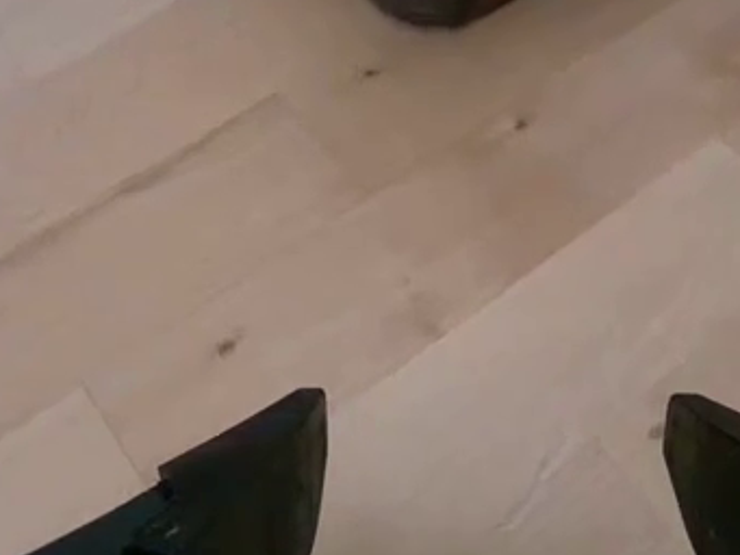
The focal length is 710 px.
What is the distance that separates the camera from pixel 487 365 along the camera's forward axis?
192 millimetres

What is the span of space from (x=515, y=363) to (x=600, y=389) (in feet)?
0.080

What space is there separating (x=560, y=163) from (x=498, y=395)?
0.078 m

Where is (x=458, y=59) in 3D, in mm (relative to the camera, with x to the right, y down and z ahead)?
(30, -72, 235)

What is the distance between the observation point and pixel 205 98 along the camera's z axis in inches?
9.10

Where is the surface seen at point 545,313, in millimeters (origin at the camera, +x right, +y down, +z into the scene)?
(51, 10, 198)

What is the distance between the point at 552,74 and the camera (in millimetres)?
232

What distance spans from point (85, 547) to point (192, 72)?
197mm

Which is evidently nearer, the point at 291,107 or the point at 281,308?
the point at 281,308

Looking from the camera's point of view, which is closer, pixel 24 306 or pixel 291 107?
pixel 24 306

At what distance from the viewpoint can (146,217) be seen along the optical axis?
0.215 metres

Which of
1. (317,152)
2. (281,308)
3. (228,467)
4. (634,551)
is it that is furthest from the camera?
(317,152)

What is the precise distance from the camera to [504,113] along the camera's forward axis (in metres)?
0.226

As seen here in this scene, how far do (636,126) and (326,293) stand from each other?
0.372ft

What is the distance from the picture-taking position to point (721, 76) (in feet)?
0.752

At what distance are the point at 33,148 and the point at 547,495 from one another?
183 millimetres

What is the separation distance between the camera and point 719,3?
24.2 centimetres

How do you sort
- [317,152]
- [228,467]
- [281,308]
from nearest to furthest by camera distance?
[228,467], [281,308], [317,152]

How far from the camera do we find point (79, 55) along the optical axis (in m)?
0.239

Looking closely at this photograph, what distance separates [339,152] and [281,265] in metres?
0.041

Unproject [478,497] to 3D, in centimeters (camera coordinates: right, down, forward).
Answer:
(2.8, 5.7, 17.8)

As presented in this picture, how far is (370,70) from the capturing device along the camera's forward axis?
234 millimetres

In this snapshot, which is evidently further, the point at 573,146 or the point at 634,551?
the point at 573,146
